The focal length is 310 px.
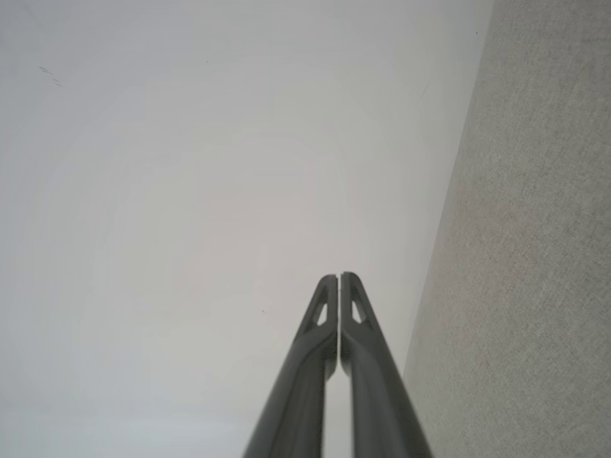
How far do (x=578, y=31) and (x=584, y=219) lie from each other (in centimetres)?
11.3

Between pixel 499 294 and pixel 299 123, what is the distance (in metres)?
0.34

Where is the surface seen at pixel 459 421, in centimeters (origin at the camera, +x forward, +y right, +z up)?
(32.4, 16.7, -21.0)

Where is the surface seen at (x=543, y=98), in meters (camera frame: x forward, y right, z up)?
(0.199, 0.164, 0.090)

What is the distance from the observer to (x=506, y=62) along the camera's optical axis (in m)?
0.26

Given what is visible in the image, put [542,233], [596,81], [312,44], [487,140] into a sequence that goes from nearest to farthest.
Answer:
[596,81] → [542,233] → [487,140] → [312,44]

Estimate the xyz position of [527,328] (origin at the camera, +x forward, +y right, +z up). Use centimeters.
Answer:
(20.9, 15.9, -7.2)

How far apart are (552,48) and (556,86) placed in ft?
0.10

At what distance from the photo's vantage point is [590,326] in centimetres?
15.5

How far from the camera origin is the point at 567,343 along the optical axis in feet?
0.56

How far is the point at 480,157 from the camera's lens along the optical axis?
299mm

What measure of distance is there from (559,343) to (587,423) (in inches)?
1.75

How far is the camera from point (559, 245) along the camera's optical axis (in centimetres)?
18.0

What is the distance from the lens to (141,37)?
41.8cm

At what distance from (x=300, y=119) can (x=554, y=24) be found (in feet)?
1.04

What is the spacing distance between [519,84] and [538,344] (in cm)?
19.7

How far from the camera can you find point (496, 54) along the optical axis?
0.28m

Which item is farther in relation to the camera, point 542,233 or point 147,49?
point 147,49

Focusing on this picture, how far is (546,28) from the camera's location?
197 millimetres

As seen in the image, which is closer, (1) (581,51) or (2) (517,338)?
(1) (581,51)

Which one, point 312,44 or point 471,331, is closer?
point 471,331

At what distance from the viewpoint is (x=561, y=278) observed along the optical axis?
0.585 ft

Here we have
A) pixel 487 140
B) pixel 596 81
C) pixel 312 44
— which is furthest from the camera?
pixel 312 44
